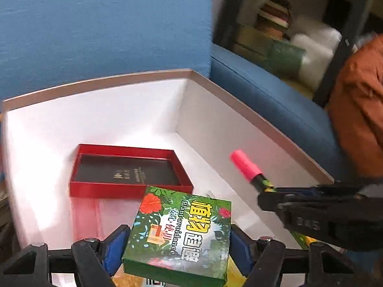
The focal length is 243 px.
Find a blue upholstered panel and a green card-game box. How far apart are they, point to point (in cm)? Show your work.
Blue upholstered panel: at (51, 16), depth ~ 21.4 cm
Green card-game box: at (178, 236), depth ~ 13.3 cm
Gap across the image ~ 26.5 cm
Depth gap = 21.4 - 13.3 = 8.1 cm
Straight-line distance = sqrt(gap across the image**2 + depth gap**2) = sqrt(26.5**2 + 8.1**2) = 27.7 cm
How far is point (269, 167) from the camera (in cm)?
27.9
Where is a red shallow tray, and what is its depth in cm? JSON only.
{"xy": [130, 171], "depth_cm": 30.2}
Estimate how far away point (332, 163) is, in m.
0.267
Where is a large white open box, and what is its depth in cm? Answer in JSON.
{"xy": [104, 120], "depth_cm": 30.6}
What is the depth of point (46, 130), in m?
0.260
